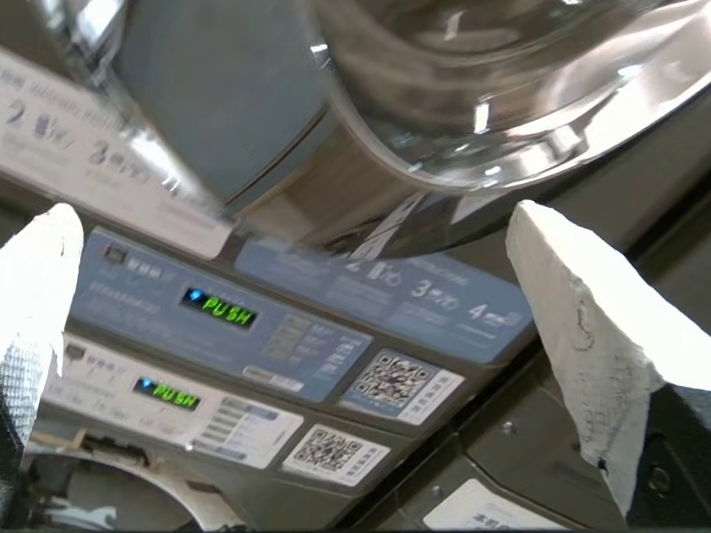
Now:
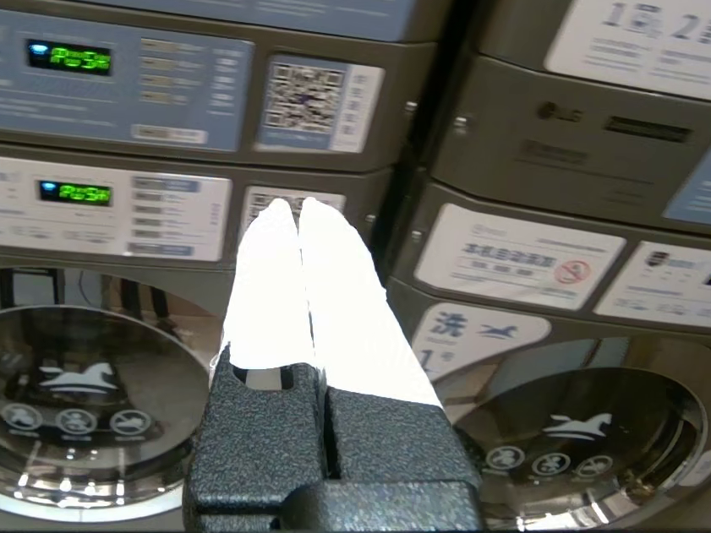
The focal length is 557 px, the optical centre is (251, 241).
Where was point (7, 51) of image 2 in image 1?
[168, 290]
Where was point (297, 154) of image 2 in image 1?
[367, 414]
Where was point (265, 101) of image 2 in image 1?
[361, 375]
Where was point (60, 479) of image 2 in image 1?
out of view
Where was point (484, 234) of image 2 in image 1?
[495, 511]
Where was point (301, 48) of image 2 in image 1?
[408, 350]
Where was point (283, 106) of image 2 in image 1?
[374, 381]
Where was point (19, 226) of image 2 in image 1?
[104, 404]
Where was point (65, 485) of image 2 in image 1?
out of view
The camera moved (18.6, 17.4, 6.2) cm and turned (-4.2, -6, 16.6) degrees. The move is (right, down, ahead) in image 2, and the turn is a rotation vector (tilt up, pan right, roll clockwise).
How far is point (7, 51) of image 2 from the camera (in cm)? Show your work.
In image 1: (168, 290)
Lens distortion: small
Corrected for the turn = (168, 290) rotated by (4.2, 6, -16.6) degrees = (238, 262)
Shift in x = 238 − 7 = 231 px
Pixels from centre = 238 − 251 = -13 px
Depth = (focal length × move right − pixels from centre × move ahead) ÷ shift = (557 × 18.6 − (-13) × 6.2) ÷ 231 = (10360.2 − (-80.6)) ÷ 231 = 10440.8 ÷ 231 = 45.2 cm
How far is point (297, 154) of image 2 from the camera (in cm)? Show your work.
In image 1: (367, 414)
Lens distortion: small
Corrected for the turn = (367, 414) rotated by (4.2, 6, -16.6) degrees = (466, 326)
Shift in y = 326 − 154 = 172 px
Pixels from centre = 326 − 241 = 85 px
Depth = (focal length × move down − pixels from centre × move ahead) ÷ shift = (557 × 17.4 − 85 × 6.2) ÷ 172 = (9691.8 − 527) ÷ 172 = 9164.8 ÷ 172 = 53.3 cm
